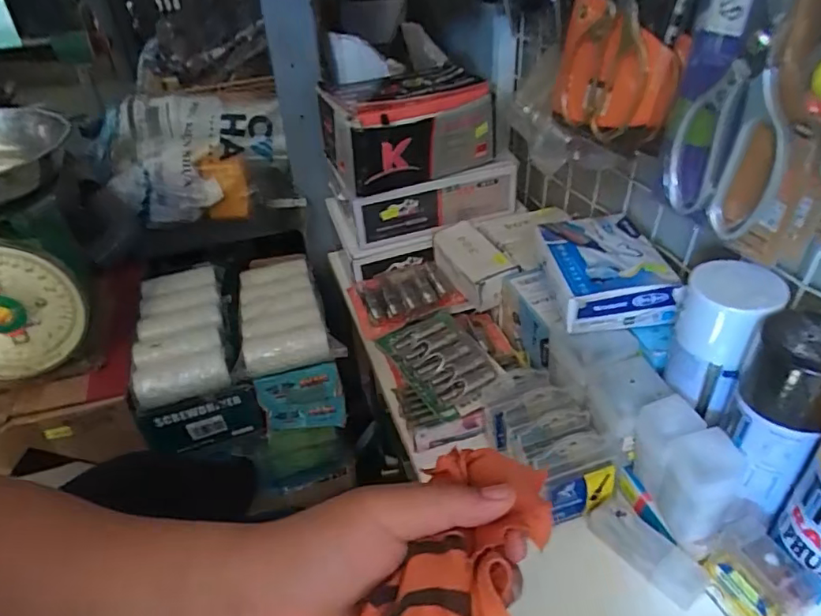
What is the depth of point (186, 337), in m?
0.61
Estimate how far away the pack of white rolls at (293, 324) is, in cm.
65.8
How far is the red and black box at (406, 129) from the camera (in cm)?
67.3
